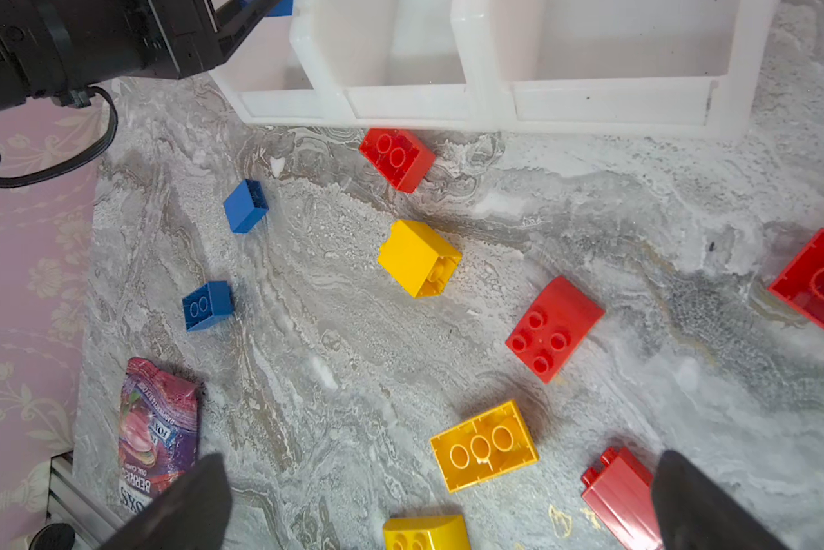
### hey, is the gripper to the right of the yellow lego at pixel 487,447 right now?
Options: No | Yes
No

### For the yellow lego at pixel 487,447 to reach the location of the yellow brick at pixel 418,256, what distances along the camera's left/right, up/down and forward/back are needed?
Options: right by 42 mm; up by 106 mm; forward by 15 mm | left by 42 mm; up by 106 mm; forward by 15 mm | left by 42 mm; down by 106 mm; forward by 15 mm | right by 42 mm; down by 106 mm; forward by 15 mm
left by 42 mm; up by 106 mm; forward by 15 mm

